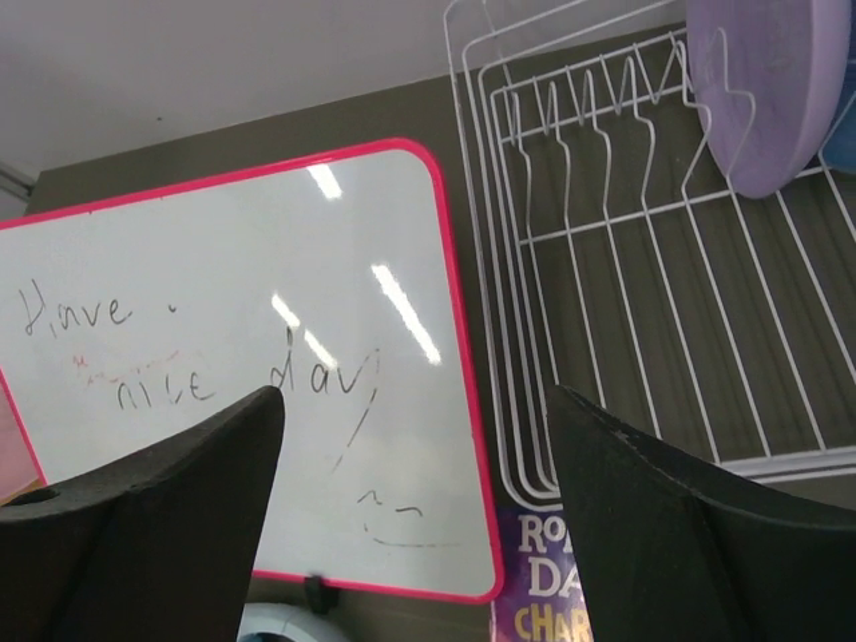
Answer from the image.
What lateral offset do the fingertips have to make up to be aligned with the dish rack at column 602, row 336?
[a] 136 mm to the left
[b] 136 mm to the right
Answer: b
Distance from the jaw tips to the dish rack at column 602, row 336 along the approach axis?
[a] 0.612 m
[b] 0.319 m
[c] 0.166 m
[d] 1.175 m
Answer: c
